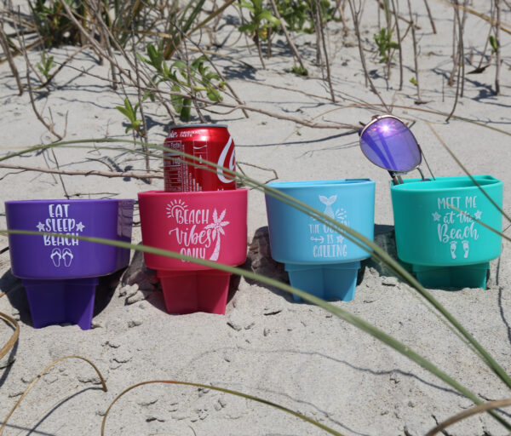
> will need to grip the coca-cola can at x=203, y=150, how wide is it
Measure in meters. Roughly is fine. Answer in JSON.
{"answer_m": 0.07}
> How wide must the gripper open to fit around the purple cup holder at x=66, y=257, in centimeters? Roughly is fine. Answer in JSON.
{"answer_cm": 10}
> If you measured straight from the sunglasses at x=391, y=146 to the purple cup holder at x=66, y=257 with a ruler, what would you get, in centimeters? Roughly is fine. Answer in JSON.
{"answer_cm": 32}
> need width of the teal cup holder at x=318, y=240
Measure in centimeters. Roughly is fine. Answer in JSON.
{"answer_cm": 10}
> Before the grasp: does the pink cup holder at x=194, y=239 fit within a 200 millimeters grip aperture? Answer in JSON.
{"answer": true}
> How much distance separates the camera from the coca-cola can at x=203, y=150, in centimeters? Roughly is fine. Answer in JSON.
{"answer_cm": 78}
